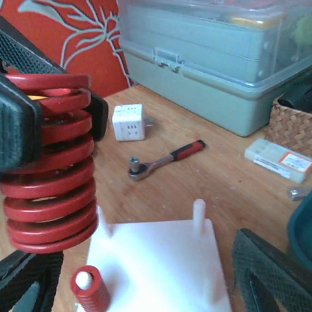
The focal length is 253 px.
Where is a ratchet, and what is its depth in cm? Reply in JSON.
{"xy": [163, 159], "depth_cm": 44.5}
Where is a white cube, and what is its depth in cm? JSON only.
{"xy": [128, 122], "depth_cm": 48.0}
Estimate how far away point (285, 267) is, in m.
0.063
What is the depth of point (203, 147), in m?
0.463
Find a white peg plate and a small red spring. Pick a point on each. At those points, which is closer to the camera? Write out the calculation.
White peg plate: at (160, 260), depth ≈ 30.1 cm
Small red spring: at (90, 289), depth ≈ 23.2 cm
Depths: 23.2 < 30.1
Closer: small red spring
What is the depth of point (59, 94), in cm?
7.2
